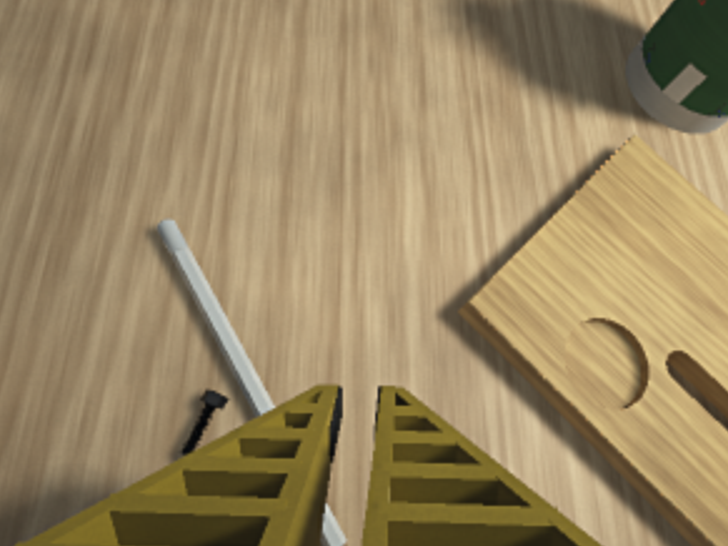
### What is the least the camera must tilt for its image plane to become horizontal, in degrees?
22

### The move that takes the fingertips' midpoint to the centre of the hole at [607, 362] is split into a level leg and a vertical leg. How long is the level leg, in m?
0.11

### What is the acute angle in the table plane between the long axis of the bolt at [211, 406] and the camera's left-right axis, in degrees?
68

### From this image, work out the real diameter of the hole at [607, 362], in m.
0.04

